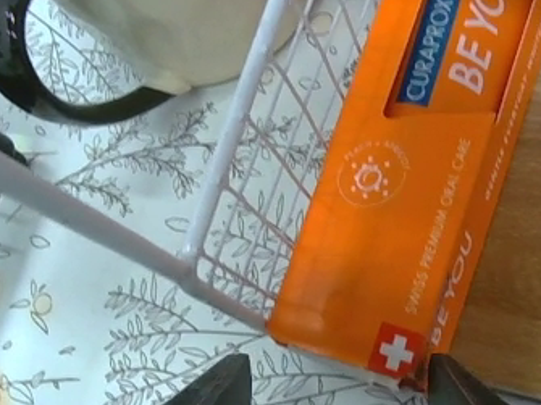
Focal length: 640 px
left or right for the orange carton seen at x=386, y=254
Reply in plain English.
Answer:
Relative to my fingers, the orange carton is on my right.
